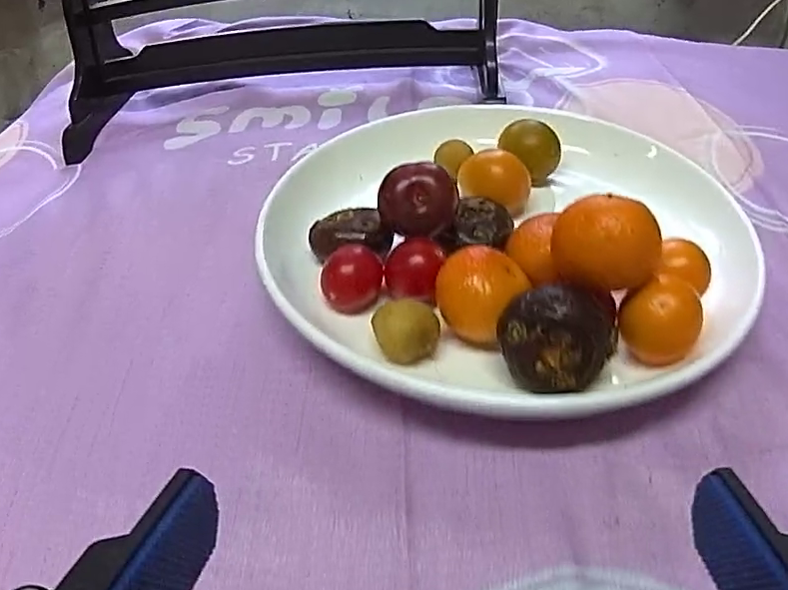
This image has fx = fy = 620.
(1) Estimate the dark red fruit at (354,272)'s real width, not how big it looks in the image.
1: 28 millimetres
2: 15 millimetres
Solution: 1: 28 millimetres
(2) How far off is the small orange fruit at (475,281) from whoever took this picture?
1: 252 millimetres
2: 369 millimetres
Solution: 1: 252 millimetres
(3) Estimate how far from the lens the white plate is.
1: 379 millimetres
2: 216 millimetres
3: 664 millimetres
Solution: 1: 379 millimetres
